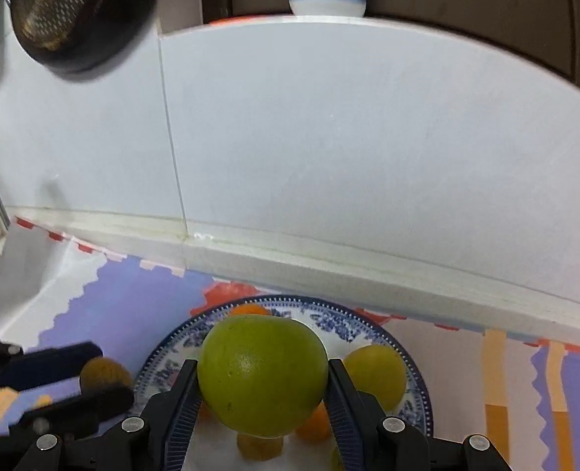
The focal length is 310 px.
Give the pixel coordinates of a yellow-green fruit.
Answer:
[374, 379]

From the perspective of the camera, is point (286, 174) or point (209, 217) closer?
point (286, 174)

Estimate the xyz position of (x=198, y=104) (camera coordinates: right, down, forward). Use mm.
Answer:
(-72, -111, 229)

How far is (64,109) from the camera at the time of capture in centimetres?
25.9

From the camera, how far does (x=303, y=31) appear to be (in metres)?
0.180

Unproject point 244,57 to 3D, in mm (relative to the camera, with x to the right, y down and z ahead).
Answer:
(-30, -136, 200)

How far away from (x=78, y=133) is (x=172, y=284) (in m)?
0.211

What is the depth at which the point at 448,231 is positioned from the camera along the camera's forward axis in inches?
8.88

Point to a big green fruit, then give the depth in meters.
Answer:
(262, 375), 0.084 meters

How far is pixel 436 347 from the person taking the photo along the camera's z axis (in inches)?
9.06

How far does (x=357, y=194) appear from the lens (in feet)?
0.772

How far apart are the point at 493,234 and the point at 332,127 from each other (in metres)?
0.154

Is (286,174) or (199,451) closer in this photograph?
(199,451)

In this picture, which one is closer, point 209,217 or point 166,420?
point 166,420

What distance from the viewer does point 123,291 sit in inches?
11.31

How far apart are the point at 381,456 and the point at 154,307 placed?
262mm

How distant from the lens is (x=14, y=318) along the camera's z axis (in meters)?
0.248

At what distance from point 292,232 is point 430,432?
19.8 cm

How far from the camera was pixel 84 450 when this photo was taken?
5.1cm
